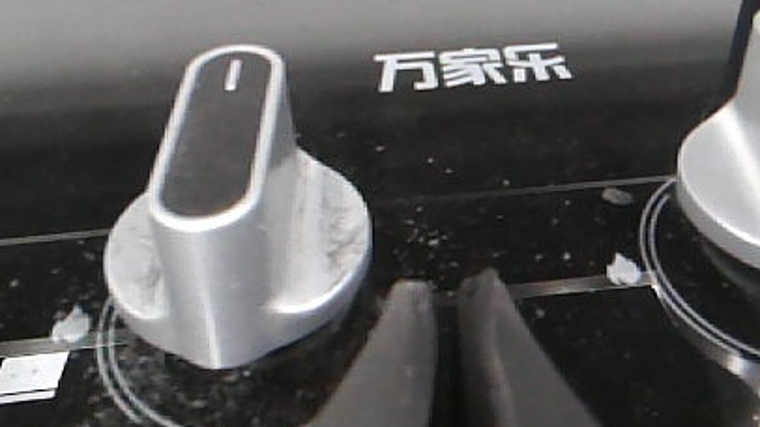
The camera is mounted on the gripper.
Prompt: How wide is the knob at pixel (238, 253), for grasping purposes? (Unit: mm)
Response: approx. 37 mm

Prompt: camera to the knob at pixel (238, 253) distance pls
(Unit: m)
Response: approx. 0.129 m

